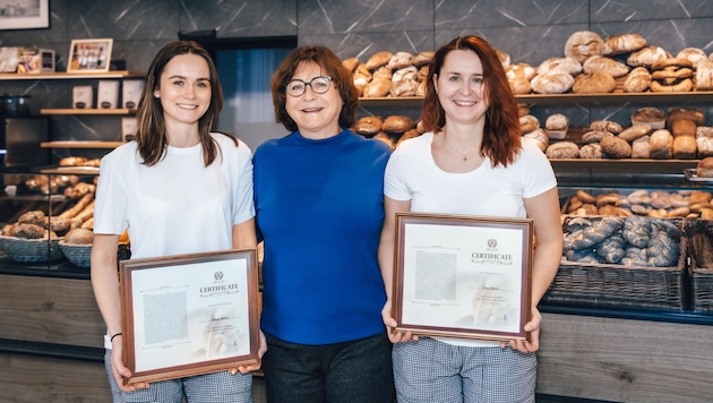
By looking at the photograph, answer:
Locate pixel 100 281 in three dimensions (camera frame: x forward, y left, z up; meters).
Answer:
(1.73, 0.64, -0.20)

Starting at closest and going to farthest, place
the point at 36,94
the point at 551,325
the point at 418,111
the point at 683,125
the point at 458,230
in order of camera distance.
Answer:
the point at 458,230
the point at 551,325
the point at 683,125
the point at 418,111
the point at 36,94

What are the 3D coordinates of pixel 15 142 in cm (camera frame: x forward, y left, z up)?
(638, 313, 54)

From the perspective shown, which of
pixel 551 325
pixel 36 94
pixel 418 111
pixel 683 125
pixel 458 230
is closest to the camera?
pixel 458 230

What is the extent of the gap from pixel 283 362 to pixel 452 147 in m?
0.72

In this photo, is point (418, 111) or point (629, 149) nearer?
point (629, 149)

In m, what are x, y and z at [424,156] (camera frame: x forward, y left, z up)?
(1.78, -0.18, 0.11)

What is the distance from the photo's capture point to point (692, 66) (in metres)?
4.56

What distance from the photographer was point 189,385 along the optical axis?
1.77 m

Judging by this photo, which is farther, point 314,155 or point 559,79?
point 559,79

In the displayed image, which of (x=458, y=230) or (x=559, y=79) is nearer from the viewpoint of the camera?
(x=458, y=230)

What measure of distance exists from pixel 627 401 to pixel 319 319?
105 centimetres

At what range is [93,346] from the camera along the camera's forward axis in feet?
8.59

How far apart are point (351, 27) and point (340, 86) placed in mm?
3988

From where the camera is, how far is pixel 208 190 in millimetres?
1779

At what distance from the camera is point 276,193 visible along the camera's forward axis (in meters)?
1.86

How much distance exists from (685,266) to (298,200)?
1.24 metres

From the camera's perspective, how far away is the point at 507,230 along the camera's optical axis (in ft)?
5.49

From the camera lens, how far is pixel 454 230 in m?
1.70

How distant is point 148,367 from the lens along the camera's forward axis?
5.54 feet

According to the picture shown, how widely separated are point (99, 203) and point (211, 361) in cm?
48

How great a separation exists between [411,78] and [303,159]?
336cm

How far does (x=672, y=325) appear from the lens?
2.10 meters
